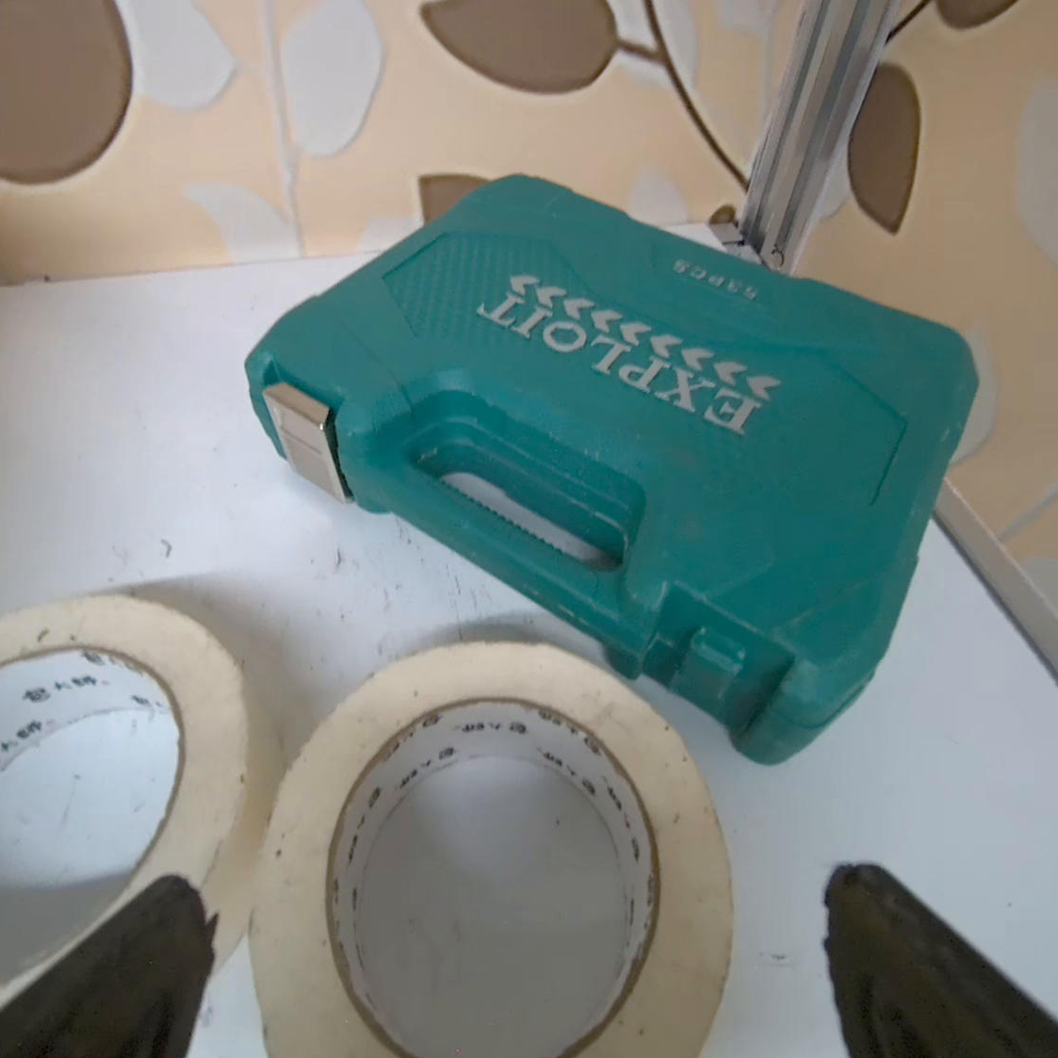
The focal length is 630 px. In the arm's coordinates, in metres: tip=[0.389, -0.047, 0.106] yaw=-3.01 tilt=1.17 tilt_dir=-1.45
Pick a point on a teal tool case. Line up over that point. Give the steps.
Teal tool case: pixel (615, 431)
Spot straight below the gripper: (496, 1008)
Error right in the picture ≈ 0.038 m
Error up in the picture ≈ 0.149 m
Picture right, in the arm's axes = (cos(yaw), sin(yaw)) = (cos(-3.01), sin(-3.01)) = (-0.991, -0.131)
Picture up, in the arm's axes = (-sin(yaw), cos(yaw)) = (0.131, -0.991)
Move = error right · picture right + error up · picture up = 0.038 · (-0.991, -0.131) + 0.149 · (0.131, -0.991) = (-0.018, -0.153) m
New position = tip + move = (0.389, -0.047) + (-0.018, -0.153) = (0.371, -0.200) m
Distance to move = √((-0.018)² + (-0.153)²) = 0.154 m
Lined up to begin with (within 0.02 m)? 0.154 ≥ 0.02, so no
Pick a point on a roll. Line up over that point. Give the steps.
Roll: pixel (688, 813)
Spot straight below the gripper: (496, 1008)
Error right in the picture ≈ 0.048 m
Error up in the picture ≈ 0.036 m
Picture right, in the arm's axes = (cos(yaw), sin(yaw)) = (cos(-3.01), sin(-3.01)) = (-0.991, -0.131)
Picture up, in the arm's axes = (-sin(yaw), cos(yaw)) = (0.131, -0.991)
Move = error right · picture right + error up · picture up = 0.048 · (-0.991, -0.131) + 0.036 · (0.131, -0.991) = (-0.043, -0.042) m
New position = tip + move = (0.389, -0.047) + (-0.043, -0.042) = (0.346, -0.089) m
Distance to move = √((-0.043)² + (-0.042)²) = 0.060 m
Lined up to begin with (within 0.02 m)? 0.060 ≥ 0.02, so no
